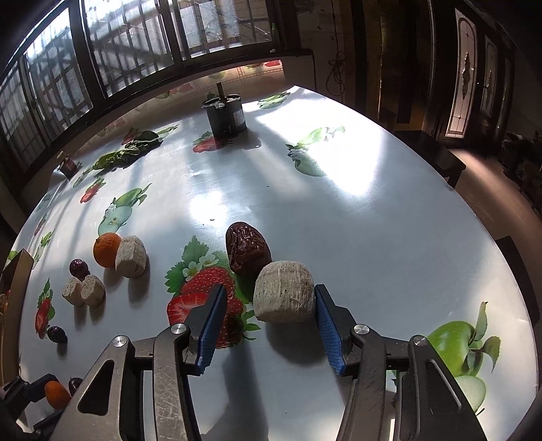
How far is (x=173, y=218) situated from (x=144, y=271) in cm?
6.2

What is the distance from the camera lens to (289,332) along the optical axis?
11.2 centimetres

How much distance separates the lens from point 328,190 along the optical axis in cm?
18.0

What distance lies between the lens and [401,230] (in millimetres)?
127

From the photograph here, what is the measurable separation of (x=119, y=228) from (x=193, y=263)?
0.129 meters

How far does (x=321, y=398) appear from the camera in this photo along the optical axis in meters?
0.084

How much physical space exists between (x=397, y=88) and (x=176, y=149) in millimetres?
1160

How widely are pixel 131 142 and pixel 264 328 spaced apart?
0.423 meters

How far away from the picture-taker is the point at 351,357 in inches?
2.48

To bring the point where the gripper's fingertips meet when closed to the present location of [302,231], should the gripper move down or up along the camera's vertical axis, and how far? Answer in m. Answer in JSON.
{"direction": "up", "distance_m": 0.039}

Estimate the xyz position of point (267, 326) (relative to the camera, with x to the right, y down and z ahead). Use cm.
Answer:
(0.0, 5.5, 11.7)

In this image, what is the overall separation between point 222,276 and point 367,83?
1.273m

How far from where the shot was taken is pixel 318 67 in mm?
931

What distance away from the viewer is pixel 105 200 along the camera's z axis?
250 millimetres

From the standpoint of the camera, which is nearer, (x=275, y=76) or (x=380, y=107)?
(x=275, y=76)

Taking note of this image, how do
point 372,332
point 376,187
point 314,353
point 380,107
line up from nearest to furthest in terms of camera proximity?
point 372,332, point 314,353, point 376,187, point 380,107

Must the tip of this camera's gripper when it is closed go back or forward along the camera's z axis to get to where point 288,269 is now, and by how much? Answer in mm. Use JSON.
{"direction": "back", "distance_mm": 23}

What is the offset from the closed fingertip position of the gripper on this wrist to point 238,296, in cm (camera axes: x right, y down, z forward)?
(-2.0, 0.4, 0.3)

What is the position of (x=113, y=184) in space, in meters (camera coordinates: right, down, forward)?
(-0.265, -0.087, 0.279)

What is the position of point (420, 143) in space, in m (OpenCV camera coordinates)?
(0.806, -0.479, 0.799)

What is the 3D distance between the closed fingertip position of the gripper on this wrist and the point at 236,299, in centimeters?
2.2

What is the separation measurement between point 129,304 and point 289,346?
0.425ft

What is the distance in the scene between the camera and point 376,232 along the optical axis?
0.139 meters

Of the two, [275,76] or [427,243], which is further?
[275,76]

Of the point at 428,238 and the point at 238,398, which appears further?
the point at 428,238

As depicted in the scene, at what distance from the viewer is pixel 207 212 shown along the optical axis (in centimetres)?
18.9

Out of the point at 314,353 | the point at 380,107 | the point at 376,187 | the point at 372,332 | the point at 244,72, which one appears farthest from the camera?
the point at 380,107
